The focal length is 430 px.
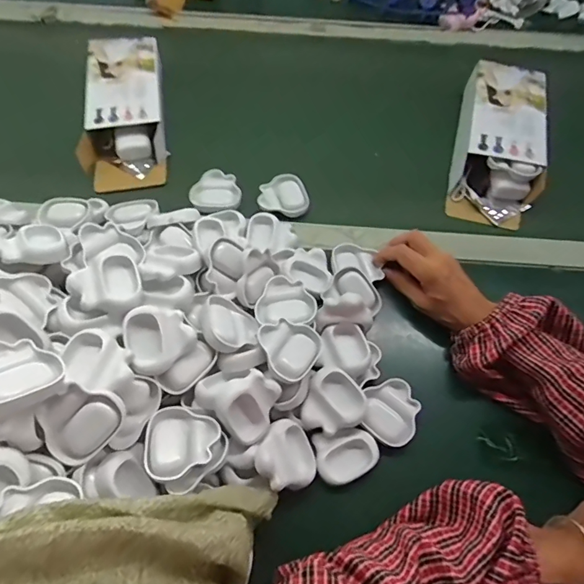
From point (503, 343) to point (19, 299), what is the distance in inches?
17.88

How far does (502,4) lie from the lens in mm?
768

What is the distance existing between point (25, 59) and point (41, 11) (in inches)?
3.45

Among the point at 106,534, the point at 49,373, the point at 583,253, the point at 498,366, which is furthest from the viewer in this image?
the point at 583,253

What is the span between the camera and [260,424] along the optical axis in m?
0.401

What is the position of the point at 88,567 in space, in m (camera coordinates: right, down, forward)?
(-0.127, 0.172, 0.271)

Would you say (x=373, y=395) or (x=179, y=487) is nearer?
(x=179, y=487)

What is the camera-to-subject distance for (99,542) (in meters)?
0.264

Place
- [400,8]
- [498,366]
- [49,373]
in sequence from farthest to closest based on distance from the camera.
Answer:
[400,8], [498,366], [49,373]

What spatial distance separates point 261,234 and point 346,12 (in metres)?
0.532

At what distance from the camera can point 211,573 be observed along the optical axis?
0.325 meters

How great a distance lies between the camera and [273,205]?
0.570 meters

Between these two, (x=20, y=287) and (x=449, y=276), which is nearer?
(x=20, y=287)

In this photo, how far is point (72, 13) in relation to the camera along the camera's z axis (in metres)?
0.760

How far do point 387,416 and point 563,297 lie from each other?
0.268 metres

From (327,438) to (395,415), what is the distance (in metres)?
0.072

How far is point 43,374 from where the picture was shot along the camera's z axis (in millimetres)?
333

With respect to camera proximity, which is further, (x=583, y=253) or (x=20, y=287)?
(x=583, y=253)

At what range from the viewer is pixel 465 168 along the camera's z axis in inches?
22.21

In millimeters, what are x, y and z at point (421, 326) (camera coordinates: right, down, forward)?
(148, 39, 495)

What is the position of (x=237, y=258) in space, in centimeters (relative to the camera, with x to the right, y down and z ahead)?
(-5.9, -3.6, 46.6)

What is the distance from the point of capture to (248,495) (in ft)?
1.180

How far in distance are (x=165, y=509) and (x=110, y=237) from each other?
0.886ft
